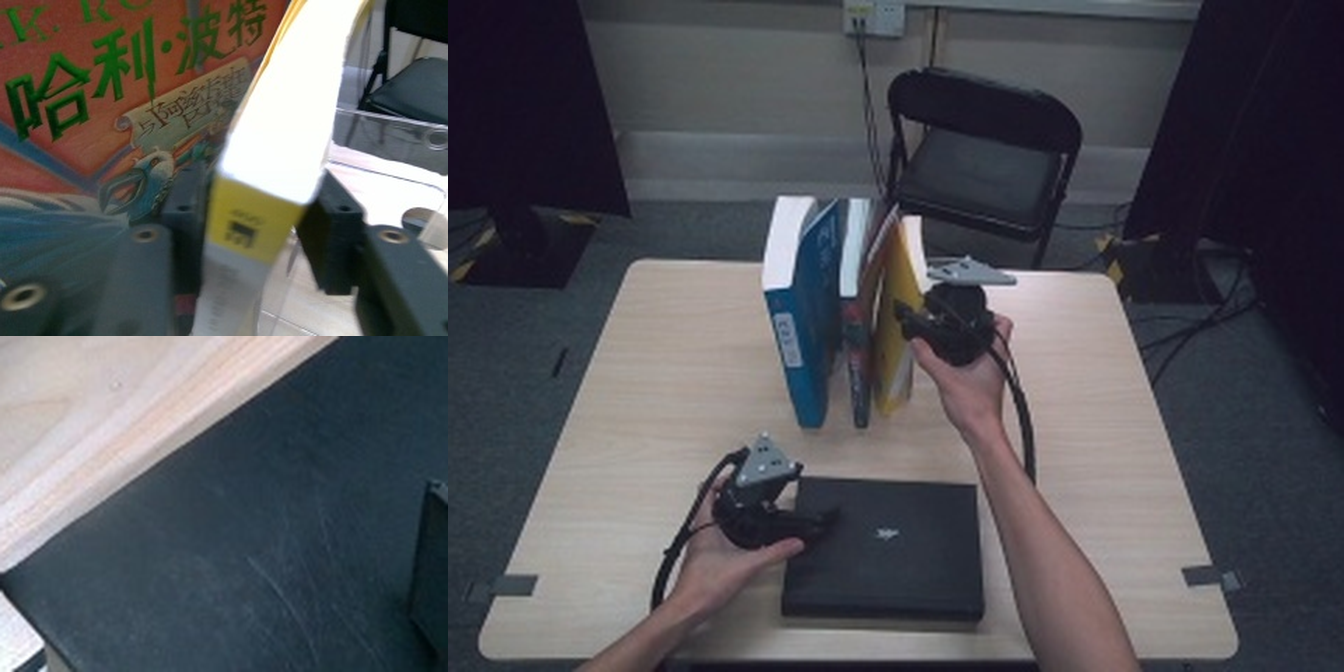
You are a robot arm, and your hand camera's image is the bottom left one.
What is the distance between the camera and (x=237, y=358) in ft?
0.637

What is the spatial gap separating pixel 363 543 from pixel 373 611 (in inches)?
0.98

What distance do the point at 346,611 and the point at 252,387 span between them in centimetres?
9.8

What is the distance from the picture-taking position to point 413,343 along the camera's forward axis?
0.155 meters

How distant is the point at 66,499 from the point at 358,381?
0.241 feet

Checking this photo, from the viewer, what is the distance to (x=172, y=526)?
11.3 centimetres

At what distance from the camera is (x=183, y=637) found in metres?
0.102

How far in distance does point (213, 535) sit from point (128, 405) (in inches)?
2.90

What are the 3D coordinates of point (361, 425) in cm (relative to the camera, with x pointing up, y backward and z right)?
(1.6, -13.7, 2.8)

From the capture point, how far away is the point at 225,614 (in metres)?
0.106

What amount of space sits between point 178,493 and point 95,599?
26 mm

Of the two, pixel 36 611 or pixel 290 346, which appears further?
pixel 290 346

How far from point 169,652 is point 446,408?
3.33 inches

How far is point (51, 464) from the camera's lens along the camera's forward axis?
0.159m

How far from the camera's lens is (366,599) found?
0.100m

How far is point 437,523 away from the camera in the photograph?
0.301 feet

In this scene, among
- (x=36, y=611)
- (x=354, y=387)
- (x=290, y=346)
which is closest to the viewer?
(x=36, y=611)

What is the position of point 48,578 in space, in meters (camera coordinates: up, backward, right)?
(-0.012, -0.101, -0.028)

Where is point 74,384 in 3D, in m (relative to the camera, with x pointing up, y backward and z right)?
(0.034, -0.175, -0.042)

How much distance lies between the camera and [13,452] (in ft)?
0.521

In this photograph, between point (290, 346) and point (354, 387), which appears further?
point (290, 346)

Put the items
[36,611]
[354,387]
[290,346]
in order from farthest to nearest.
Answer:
[290,346] > [354,387] > [36,611]
